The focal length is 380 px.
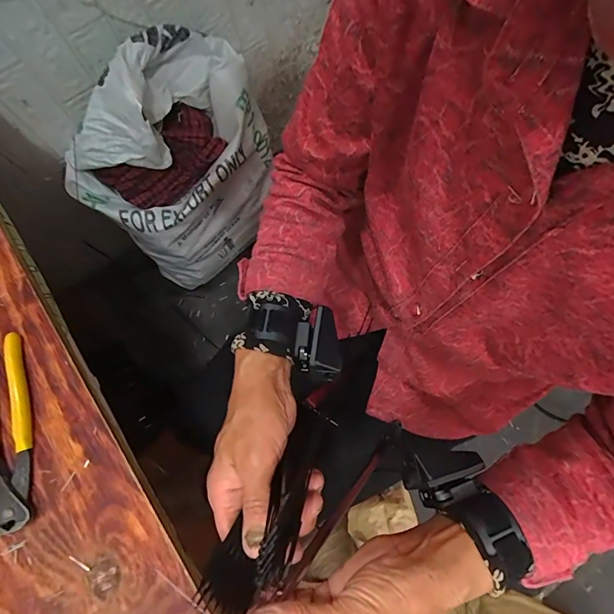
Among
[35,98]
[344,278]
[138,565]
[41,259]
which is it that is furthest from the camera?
[41,259]

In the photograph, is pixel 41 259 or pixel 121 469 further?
pixel 41 259

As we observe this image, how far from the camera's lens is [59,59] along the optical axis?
69.4cm

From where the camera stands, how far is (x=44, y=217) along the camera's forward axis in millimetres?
990

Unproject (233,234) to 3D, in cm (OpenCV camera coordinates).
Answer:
(-20.4, -20.2, 104.5)

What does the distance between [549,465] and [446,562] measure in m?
0.12

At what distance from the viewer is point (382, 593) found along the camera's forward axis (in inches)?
9.06

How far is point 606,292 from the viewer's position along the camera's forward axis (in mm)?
211

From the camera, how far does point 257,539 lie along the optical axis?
24.8 cm

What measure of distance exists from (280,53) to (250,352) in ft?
3.34

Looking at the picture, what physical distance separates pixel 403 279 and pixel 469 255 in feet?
0.31

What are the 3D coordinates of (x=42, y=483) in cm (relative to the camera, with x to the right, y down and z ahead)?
(-23.1, 15.4, 32.8)

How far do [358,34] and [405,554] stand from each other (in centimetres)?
34.7

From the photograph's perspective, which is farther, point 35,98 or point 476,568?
point 35,98

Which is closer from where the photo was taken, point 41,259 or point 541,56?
point 541,56

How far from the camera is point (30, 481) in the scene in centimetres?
32.7

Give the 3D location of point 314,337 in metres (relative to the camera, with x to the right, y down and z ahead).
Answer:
(0.007, 0.027, 0.331)

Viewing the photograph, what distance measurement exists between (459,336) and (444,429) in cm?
20.6

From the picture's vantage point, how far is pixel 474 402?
0.47m

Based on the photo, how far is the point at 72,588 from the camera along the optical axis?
0.31 meters

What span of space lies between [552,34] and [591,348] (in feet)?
0.64

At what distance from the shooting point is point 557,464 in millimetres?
298

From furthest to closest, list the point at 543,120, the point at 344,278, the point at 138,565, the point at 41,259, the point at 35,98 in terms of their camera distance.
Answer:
1. the point at 41,259
2. the point at 35,98
3. the point at 344,278
4. the point at 138,565
5. the point at 543,120
